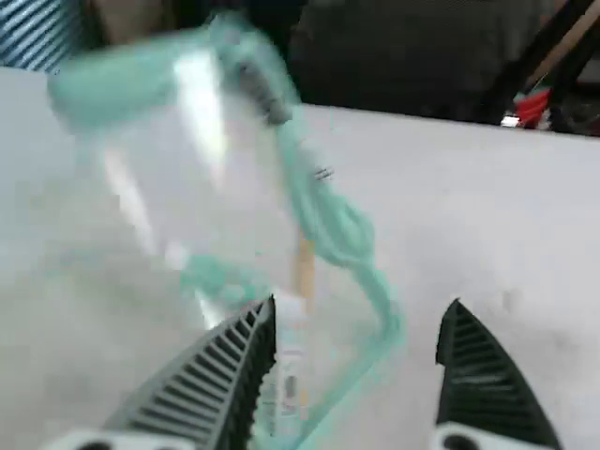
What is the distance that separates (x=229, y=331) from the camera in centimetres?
10.8

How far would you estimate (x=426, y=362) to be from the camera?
23.8 centimetres

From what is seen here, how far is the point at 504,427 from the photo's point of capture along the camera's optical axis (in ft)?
0.253

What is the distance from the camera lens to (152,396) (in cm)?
8.5

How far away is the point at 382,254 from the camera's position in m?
0.276

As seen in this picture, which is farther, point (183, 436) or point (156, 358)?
point (156, 358)

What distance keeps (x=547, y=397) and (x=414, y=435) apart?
0.081 m

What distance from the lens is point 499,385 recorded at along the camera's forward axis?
0.286 ft

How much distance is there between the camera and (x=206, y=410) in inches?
3.30

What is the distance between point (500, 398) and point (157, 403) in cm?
6.7

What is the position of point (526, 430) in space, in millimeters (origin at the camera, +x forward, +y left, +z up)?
(76, -42, -38)

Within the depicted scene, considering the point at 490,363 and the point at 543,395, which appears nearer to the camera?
the point at 490,363

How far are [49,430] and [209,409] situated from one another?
0.178 m

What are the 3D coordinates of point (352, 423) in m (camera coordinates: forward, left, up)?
(0.218, -0.032, -0.103)

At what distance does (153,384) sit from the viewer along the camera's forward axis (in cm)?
8.8

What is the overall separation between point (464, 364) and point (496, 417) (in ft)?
0.053

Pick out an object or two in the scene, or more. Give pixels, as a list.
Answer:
- tan pencil (302, 267)
